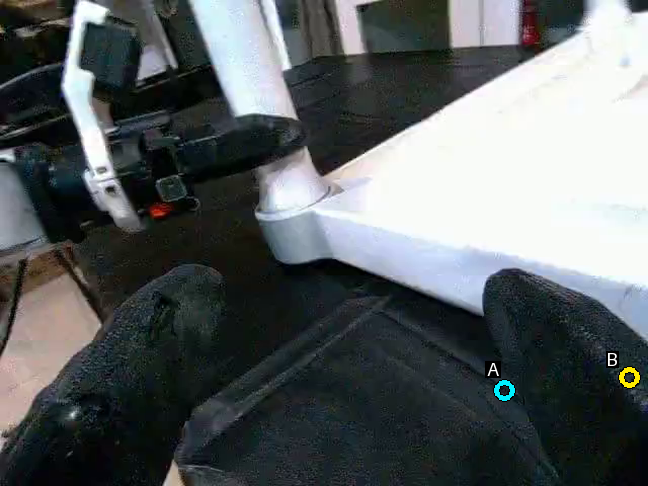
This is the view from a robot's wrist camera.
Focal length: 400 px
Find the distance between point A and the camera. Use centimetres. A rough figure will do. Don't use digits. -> seventeen centimetres
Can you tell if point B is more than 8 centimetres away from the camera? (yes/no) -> no
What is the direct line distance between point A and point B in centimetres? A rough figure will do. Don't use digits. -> twelve centimetres
